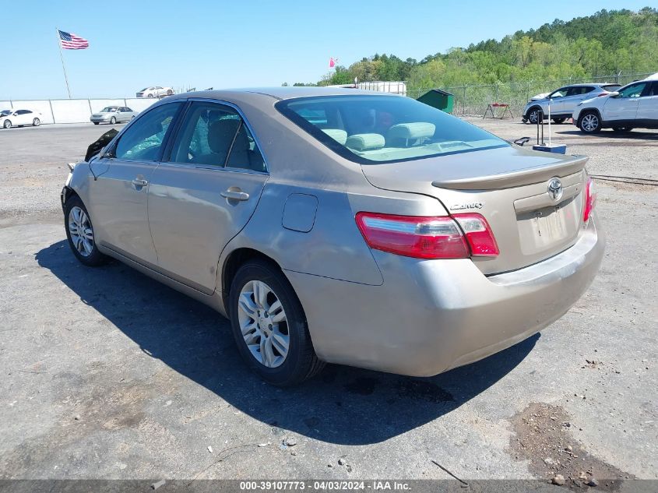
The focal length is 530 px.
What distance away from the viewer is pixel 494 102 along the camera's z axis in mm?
38156

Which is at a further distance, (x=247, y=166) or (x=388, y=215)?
(x=247, y=166)

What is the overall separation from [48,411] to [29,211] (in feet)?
21.6

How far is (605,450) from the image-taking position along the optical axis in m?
2.52

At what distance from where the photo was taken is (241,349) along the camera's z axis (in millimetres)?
3322

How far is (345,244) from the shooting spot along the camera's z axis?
2498 mm

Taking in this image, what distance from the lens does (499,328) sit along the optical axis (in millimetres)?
2496

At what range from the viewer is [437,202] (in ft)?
7.80

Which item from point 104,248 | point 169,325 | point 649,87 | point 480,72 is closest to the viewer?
point 169,325

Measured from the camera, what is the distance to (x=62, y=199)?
5.59m

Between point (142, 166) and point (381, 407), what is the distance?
101 inches

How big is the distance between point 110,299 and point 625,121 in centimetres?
1838

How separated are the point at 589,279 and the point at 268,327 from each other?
1.87 metres

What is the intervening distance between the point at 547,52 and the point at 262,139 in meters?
79.5

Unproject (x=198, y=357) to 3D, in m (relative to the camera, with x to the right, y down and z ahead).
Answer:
(-0.87, 0.74, 3.54)

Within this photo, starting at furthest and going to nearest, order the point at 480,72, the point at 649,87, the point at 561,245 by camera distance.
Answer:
the point at 480,72 → the point at 649,87 → the point at 561,245

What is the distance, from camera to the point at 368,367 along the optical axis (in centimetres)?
262

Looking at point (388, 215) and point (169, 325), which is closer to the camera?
point (388, 215)

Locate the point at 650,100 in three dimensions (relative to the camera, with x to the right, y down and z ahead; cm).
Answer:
(1021, -462, 1688)

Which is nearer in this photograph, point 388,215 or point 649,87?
point 388,215

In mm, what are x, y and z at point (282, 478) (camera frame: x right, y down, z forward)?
(-211, 1046, 2396)

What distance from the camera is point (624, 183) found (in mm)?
9141

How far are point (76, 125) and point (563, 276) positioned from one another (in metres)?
52.6
